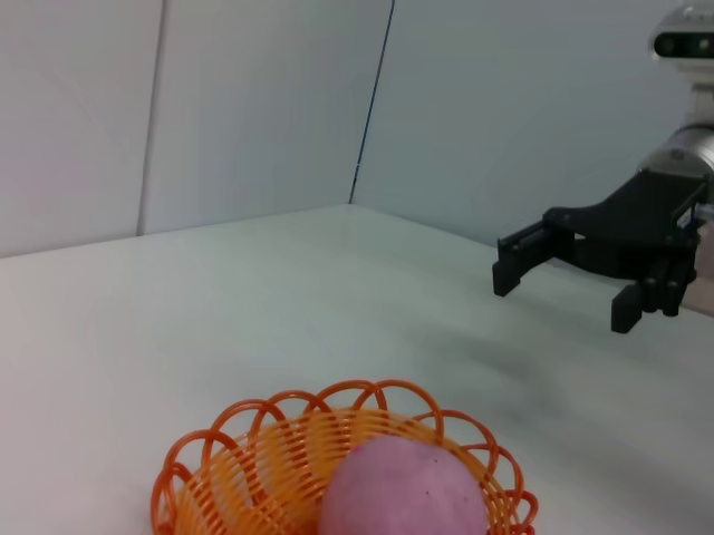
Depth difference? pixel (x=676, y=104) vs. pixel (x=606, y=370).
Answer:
19.4 cm.
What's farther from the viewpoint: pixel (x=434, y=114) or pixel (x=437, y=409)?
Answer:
Pixel (x=434, y=114).
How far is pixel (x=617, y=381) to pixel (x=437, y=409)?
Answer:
23.7 cm.
